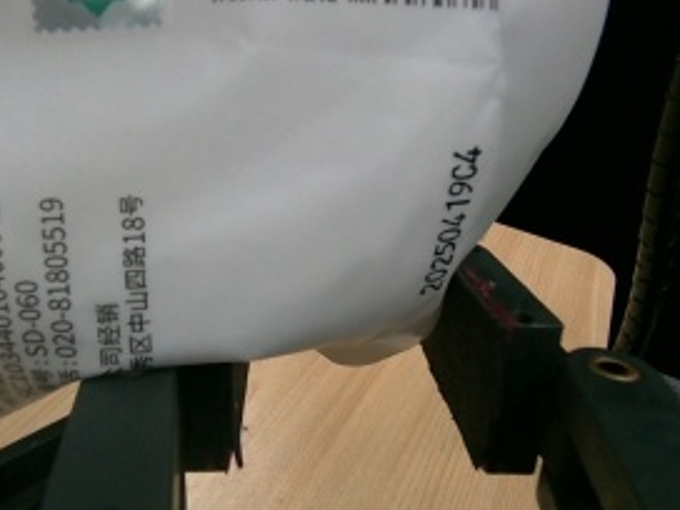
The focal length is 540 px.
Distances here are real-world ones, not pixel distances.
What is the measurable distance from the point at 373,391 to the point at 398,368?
0.02 metres

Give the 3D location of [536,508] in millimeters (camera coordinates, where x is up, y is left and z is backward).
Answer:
(-93, -71, -207)

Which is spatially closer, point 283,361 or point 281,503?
point 281,503

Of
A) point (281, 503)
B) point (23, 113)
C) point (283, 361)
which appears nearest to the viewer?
point (23, 113)

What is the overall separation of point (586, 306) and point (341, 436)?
18.1cm

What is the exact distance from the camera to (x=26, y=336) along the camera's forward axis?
0.225 feet

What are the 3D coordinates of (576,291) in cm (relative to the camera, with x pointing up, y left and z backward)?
(-2.2, -13.9, -33.8)

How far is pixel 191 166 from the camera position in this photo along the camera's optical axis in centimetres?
5.9

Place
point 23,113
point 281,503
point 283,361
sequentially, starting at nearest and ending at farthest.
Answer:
1. point 23,113
2. point 281,503
3. point 283,361

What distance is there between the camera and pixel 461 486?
0.689ft

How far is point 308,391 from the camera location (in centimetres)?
23.6

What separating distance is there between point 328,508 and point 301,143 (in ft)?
0.54

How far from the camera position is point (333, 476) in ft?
0.67

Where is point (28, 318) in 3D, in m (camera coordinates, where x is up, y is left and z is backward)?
(-0.008, 0.041, -0.067)

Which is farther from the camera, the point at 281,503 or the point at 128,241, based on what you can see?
the point at 281,503

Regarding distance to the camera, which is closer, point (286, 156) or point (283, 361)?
point (286, 156)

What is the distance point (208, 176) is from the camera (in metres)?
0.06

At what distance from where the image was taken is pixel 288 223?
0.209ft

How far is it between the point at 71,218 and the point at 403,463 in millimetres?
185

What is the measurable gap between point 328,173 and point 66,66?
31mm

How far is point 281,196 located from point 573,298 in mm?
305

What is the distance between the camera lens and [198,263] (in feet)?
0.21

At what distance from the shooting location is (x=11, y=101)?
54 millimetres
